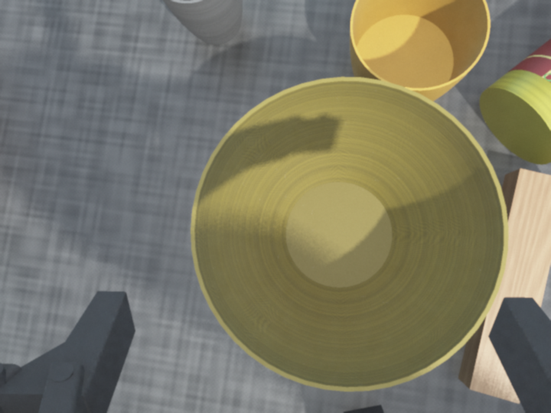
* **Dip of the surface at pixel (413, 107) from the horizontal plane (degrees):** 77 deg
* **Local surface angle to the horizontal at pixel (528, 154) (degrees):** 90 deg
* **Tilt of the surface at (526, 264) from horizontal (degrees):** 0 deg
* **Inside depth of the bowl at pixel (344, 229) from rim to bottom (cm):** 6.7 cm
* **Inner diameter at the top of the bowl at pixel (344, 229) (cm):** 13.9 cm
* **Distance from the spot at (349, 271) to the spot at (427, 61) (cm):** 13.7 cm
